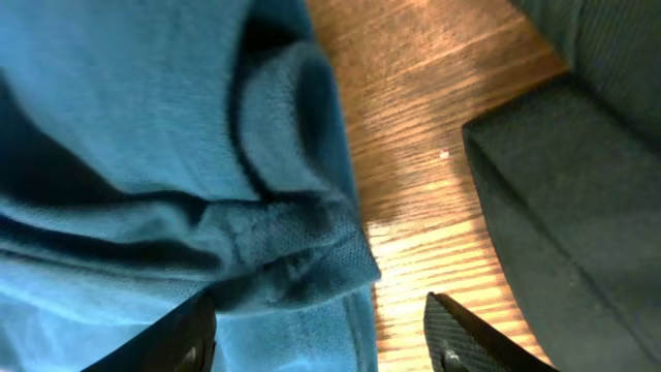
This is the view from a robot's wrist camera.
In this gripper-camera shot, is the black garment seen at (563, 151) positioned within 4.5 inches of the fingertips, measured point to point?
(A) Yes
(B) No
A
From the black garment seen at (563, 151) to the blue garment seen at (159, 202): what is the 3D move in camera-relative left/right, up/down and forward/back?
(A) 4.5 inches to the right / 0.5 inches down / 1.8 inches forward
(B) 4.5 inches to the left / 0.5 inches down / 1.8 inches forward
B
